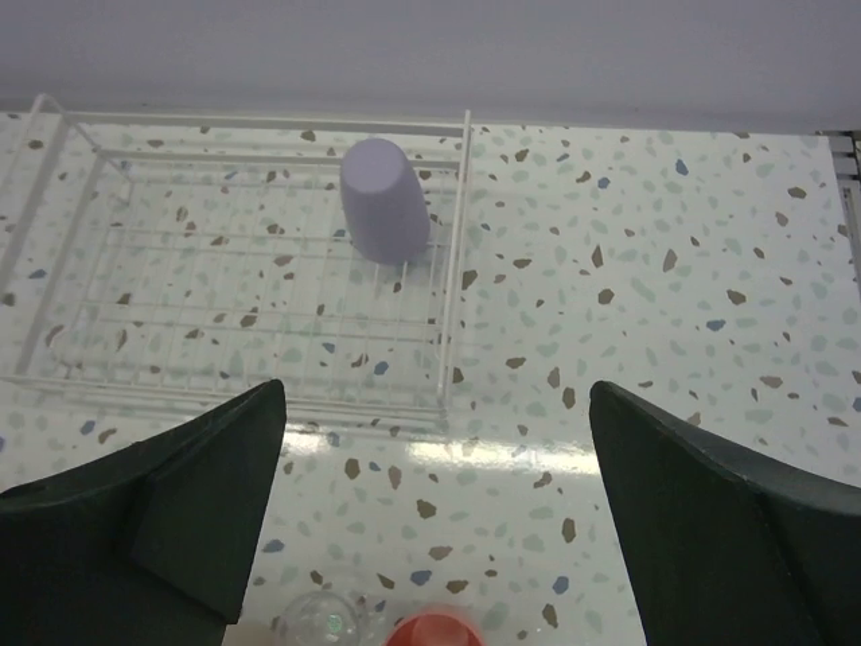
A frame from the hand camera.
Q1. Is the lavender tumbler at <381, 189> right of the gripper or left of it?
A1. Left, judging by the image.

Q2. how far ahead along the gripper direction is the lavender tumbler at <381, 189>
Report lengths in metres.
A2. The lavender tumbler at <381, 189> is 0.27 meters ahead.

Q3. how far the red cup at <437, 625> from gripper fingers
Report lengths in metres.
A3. The red cup at <437, 625> is 0.28 meters away.

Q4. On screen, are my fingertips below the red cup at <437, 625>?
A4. No.

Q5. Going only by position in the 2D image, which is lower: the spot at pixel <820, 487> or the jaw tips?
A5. In the 2D image, the spot at pixel <820, 487> appears lower than the jaw tips.

